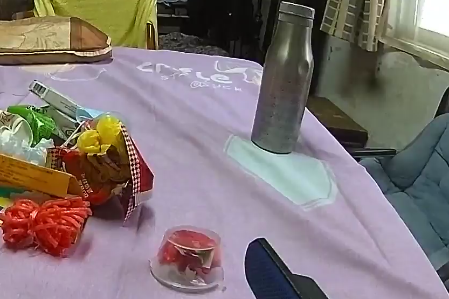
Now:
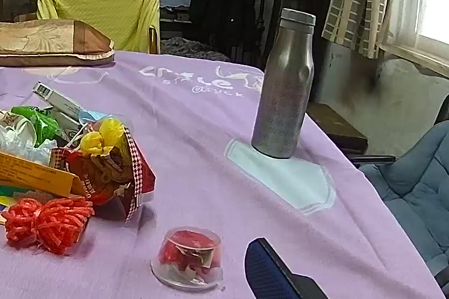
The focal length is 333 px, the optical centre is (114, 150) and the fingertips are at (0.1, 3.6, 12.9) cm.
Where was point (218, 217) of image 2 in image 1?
[218, 215]
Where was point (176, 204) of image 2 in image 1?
[175, 203]
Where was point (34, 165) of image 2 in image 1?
[29, 165]
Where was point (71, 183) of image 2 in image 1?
[68, 183]
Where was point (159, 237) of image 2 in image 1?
[158, 237]
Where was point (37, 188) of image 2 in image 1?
[34, 188]
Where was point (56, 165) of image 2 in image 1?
[53, 164]
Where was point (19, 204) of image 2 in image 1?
[15, 205]
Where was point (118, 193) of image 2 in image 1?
[116, 192]
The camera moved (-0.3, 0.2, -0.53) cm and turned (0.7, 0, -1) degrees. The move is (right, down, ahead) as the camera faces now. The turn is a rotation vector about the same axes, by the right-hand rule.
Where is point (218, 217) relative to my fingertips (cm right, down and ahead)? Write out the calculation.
In image 1: (218, 215)
Lens distortion: small
Without the rotation = (218, 215) rotated by (-0.7, 0, 1) degrees = (217, 221)
Shift in y = 221 − 217 = 4 px, too small to triangulate
Estimated depth ≈ 30.1 cm
Right of the camera ≈ 9.9 cm
Down from the camera ≈ 6.3 cm
From the fingertips = (right, down, depth) − fingertips = (9.9, 6.3, 30.1) − (0.1, 3.6, 12.9) = (9.8, 2.7, 17.2) cm
Between the fingers? no
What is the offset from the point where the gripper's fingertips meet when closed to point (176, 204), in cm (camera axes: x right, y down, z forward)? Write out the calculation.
In image 1: (175, 203)
Lens distortion: small
Without the rotation = (175, 203) rotated by (-0.7, 0, 1) degrees = (174, 208)
Shift in y = 208 − 204 = 4 px, too small to triangulate
Estimated depth ≈ 31.9 cm
Right of the camera ≈ 6.1 cm
Down from the camera ≈ 5.3 cm
From the fingertips = (right, down, depth) − fingertips = (6.1, 5.3, 31.9) − (0.1, 3.6, 12.9) = (6.0, 1.7, 19.0) cm
Between the fingers? no
